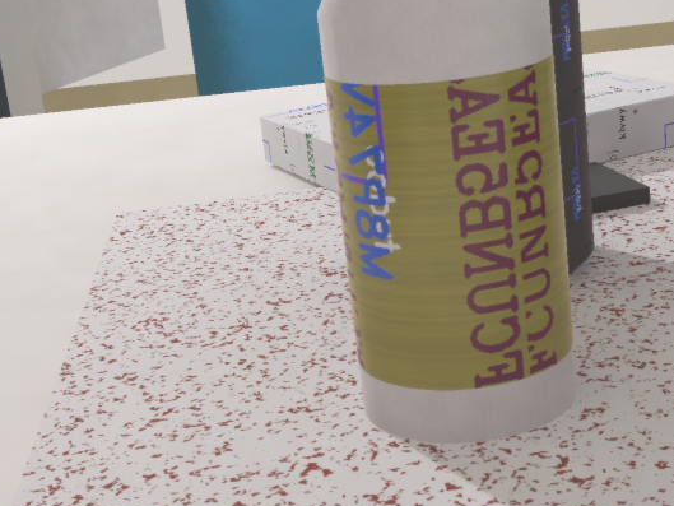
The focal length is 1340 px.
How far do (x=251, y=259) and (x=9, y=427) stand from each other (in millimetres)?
150

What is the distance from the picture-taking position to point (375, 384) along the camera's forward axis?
1.172 ft

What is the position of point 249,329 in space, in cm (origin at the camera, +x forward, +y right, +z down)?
(44.8, -2.9, 2.6)

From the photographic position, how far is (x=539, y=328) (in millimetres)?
343

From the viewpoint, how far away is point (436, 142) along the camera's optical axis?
323mm

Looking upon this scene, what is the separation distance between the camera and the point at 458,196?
32.7 centimetres

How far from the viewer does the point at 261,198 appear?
61.4cm

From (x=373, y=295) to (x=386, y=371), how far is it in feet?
0.07

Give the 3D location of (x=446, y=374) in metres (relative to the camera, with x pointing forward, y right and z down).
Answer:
(0.341, 0.028, 0.031)

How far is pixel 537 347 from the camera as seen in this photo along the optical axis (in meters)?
0.34

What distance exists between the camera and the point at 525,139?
0.33 metres

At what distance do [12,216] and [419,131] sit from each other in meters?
0.37

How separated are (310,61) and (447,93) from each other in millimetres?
1757

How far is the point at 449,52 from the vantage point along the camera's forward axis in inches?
12.45

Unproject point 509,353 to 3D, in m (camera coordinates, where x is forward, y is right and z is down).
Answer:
(0.340, 0.044, 0.026)

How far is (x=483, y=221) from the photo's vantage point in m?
0.33
